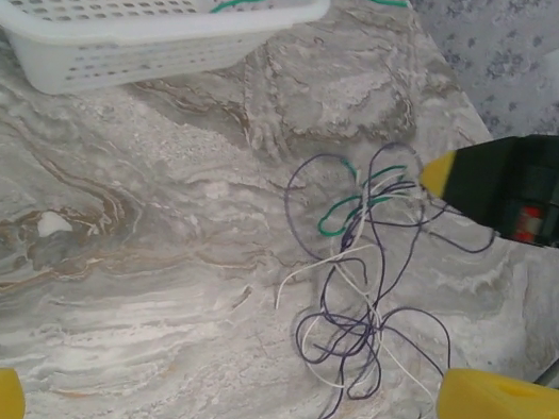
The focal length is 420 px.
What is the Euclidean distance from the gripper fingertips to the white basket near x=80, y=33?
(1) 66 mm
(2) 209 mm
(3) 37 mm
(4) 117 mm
(2) 209 mm
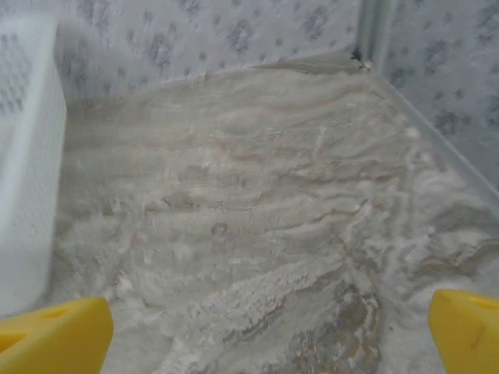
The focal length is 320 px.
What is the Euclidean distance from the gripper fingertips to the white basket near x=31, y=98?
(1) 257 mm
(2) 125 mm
(1) 257 mm
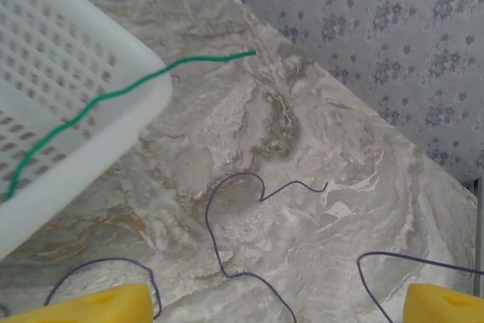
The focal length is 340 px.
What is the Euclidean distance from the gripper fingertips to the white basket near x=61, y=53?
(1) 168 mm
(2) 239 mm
(2) 239 mm
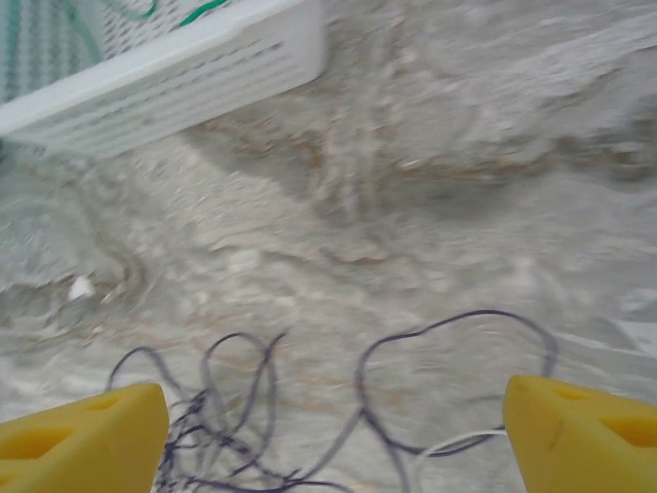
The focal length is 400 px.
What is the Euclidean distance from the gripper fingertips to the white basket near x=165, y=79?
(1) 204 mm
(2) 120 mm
(1) 204 mm
